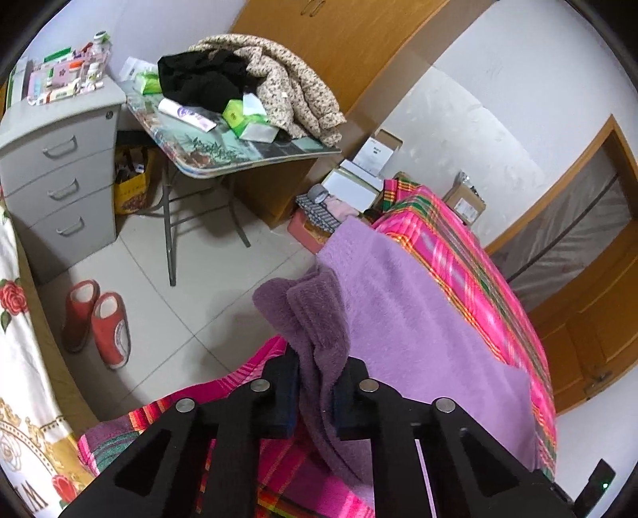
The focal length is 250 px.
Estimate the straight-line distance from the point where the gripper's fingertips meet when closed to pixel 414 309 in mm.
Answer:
79

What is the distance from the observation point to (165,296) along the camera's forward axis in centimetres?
74.9

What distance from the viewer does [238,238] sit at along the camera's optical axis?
42.10 inches

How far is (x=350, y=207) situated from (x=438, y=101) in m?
0.82

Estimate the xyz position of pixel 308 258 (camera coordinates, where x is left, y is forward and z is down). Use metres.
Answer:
(0.045, 1.249, -0.079)

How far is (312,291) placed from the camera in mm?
107

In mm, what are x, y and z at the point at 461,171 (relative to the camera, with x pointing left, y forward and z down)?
(-812, 1131, -575)

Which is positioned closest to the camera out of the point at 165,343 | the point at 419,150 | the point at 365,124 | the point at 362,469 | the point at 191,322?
the point at 362,469

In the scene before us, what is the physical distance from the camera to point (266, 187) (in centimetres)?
109.0

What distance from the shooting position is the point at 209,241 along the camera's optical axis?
974mm

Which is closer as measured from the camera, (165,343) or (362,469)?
(362,469)

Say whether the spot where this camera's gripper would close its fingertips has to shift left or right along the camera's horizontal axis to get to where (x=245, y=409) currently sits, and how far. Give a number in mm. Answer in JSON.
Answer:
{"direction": "left", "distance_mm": 22}

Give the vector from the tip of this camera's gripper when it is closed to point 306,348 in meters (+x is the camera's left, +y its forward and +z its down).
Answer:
(0.005, -0.033, -0.004)

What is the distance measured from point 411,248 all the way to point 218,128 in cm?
49.2

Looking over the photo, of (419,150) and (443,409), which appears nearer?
(443,409)

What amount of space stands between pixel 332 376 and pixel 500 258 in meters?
1.93

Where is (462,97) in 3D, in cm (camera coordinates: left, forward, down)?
(-79.1, 90.7, -96.2)

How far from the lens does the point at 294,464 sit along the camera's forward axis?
91mm

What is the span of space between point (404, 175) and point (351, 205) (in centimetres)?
31.9

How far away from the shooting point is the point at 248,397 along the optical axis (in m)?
0.07

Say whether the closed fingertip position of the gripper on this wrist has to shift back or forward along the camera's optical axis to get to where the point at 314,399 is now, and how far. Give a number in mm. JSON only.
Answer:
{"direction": "back", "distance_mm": 41}

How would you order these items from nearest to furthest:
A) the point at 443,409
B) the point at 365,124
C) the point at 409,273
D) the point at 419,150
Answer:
the point at 443,409 < the point at 409,273 < the point at 365,124 < the point at 419,150

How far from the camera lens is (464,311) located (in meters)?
0.28

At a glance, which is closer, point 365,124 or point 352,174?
point 365,124

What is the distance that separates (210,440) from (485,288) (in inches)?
19.42

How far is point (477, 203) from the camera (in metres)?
1.07

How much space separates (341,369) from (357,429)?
0.092ft
